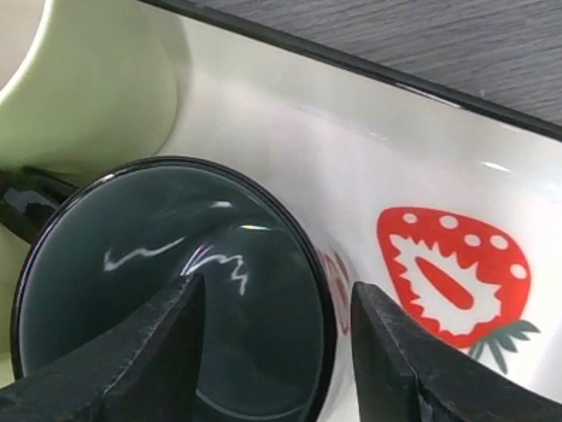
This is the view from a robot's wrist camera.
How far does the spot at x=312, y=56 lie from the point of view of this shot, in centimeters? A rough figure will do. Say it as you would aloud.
twenty-four centimetres
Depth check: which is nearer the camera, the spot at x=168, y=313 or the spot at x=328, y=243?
the spot at x=168, y=313
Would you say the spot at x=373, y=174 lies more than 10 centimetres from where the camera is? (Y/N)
Y
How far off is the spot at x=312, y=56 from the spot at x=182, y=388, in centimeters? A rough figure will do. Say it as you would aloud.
sixteen centimetres
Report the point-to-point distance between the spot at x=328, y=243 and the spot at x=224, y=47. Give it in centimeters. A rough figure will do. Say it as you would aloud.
nine centimetres
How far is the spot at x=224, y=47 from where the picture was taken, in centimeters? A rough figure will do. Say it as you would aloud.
twenty-five centimetres
